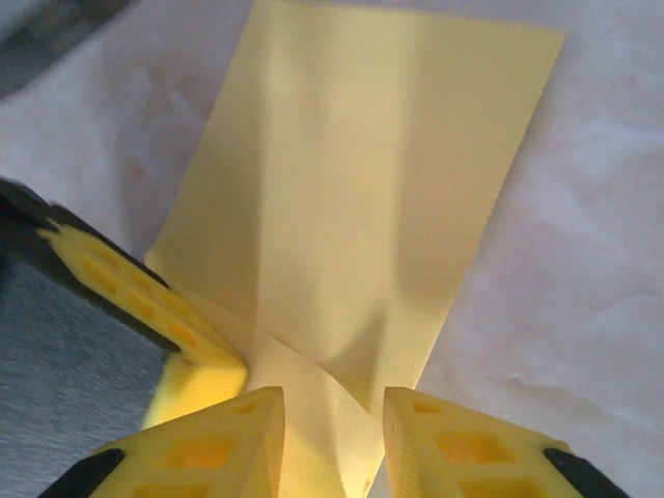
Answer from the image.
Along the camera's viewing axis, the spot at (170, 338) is 92 mm out.
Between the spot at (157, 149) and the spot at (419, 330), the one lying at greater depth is the spot at (157, 149).
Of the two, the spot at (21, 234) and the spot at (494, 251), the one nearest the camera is the spot at (21, 234).
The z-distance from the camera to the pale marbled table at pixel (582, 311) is 96 mm.
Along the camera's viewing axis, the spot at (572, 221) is 99 mm out.
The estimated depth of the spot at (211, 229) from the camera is 134 mm.
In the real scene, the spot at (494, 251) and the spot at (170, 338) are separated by 81 mm, point to point.
